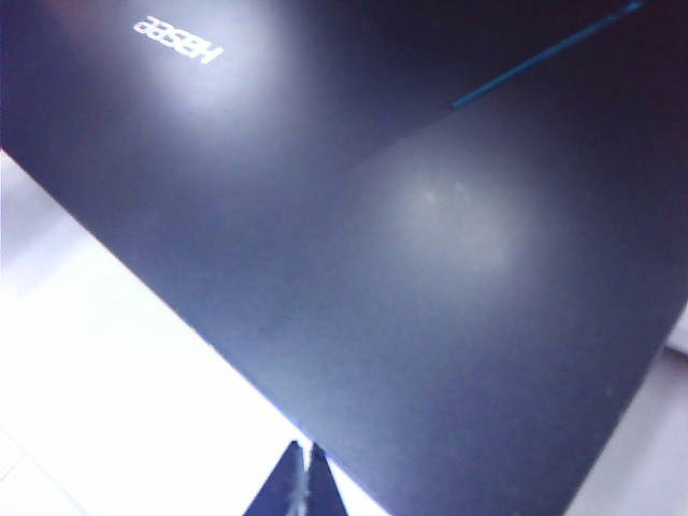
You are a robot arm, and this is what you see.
Relative to the camera, pixel <572, 474> sits at a depth of 3.4 inches.
Relative to the camera, pixel <67, 134> sits at a depth of 6.5 inches.
Relative to the camera, pixel <476, 491> sits at a depth of 3.5 inches.
Relative to the camera, pixel <588, 470> sits at a depth of 3.4 inches.
Relative to the camera, pixel <564, 338> sits at a depth of 4.0 inches.
Relative to the camera, pixel <460, 234> sits at a depth of 4.7 inches.
